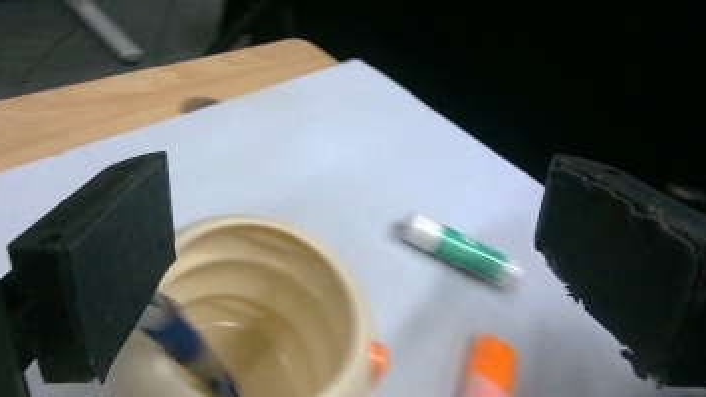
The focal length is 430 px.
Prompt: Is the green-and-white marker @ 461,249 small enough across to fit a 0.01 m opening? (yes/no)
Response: No

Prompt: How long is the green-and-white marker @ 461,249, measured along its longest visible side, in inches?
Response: The length of the green-and-white marker @ 461,249 is about 3.9 in.

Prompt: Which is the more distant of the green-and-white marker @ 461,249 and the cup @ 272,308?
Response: Checking the green-and-white marker @ 461,249 against the cup @ 272,308, the farther from the camera turns out to be the green-and-white marker.

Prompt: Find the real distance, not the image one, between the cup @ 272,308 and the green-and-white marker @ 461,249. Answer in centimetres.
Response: The distance of the cup @ 272,308 from the green-and-white marker @ 461,249 is about 17.8 cm.

